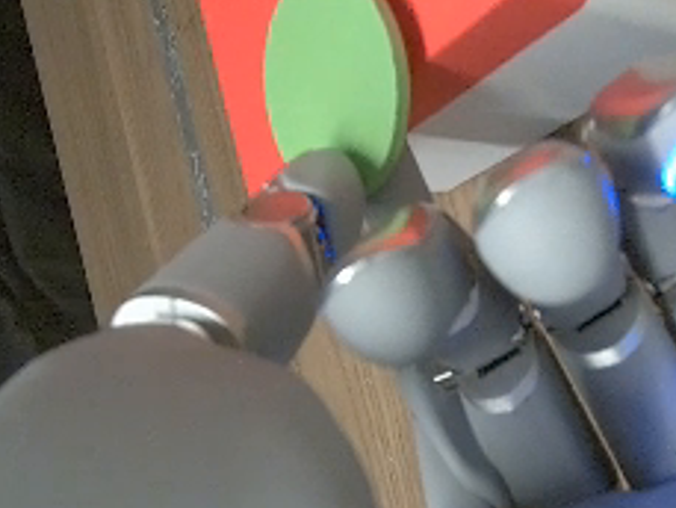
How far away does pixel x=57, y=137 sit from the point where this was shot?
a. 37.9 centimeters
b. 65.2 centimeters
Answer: b
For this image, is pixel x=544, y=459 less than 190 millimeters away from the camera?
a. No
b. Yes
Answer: b
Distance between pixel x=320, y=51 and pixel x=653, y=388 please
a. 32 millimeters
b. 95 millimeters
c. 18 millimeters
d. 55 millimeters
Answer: b
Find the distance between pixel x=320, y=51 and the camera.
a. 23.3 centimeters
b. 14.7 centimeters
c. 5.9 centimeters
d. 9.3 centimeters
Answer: b
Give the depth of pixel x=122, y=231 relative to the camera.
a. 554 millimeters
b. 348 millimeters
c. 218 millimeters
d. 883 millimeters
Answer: a
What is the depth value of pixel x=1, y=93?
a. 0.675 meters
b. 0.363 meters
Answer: a
